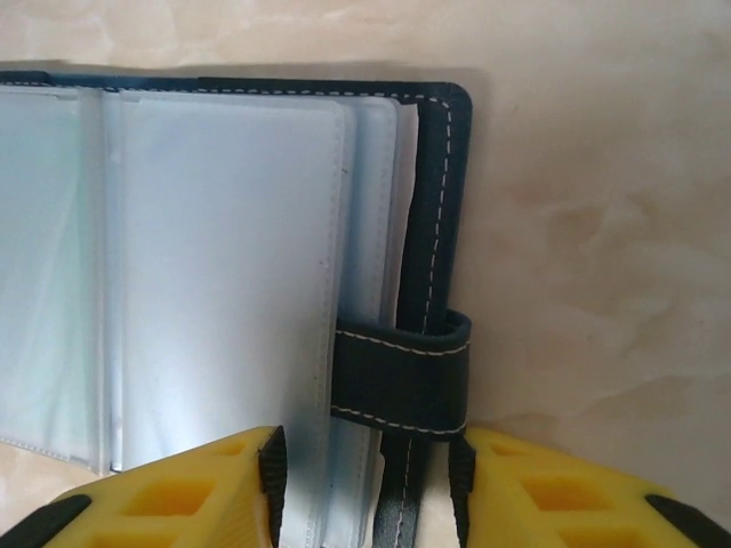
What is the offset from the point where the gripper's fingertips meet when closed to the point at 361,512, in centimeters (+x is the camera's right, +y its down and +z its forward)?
(-0.2, 1.4, 0.2)

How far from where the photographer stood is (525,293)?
0.085m

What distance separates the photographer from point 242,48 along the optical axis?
9.5cm

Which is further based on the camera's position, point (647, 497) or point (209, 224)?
point (209, 224)

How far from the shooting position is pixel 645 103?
0.074m

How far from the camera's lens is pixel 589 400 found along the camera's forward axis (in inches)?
3.31

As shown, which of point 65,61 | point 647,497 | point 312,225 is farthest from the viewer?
point 65,61

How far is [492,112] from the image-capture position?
82mm

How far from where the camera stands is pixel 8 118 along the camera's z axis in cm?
10.7

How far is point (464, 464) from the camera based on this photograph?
3.20 inches

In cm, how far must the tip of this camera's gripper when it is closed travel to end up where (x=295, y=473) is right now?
1.7

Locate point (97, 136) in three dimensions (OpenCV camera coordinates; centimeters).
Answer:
(-6.0, -3.2, 9.9)

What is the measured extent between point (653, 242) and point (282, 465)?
81mm

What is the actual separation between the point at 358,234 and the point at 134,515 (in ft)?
0.181

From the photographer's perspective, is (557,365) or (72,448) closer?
(557,365)

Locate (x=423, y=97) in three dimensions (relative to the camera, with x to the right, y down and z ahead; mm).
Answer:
(10, -33, 80)

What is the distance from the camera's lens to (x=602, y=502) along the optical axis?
2.49 inches

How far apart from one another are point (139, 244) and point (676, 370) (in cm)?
11.0

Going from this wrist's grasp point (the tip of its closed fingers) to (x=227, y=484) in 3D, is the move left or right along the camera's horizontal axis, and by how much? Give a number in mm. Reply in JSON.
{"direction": "left", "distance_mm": 21}

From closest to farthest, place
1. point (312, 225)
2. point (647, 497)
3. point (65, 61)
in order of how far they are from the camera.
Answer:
point (647, 497) → point (312, 225) → point (65, 61)

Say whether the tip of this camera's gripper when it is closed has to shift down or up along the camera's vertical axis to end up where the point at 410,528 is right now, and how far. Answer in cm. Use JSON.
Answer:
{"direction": "down", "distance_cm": 2.0}

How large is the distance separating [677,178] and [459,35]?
4.5 centimetres

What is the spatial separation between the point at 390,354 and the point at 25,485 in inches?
5.46

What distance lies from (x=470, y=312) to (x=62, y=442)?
113 millimetres

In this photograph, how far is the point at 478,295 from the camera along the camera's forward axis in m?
0.088

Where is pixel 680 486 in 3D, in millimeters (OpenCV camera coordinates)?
(58, 38, 81)
